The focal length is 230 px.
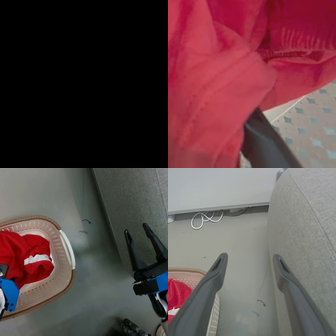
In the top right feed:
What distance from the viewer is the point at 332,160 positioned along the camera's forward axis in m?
0.174

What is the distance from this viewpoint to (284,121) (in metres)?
0.209

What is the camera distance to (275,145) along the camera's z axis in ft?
0.243

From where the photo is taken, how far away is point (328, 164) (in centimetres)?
17.3

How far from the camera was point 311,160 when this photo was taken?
18.1 centimetres

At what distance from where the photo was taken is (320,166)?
0.572ft
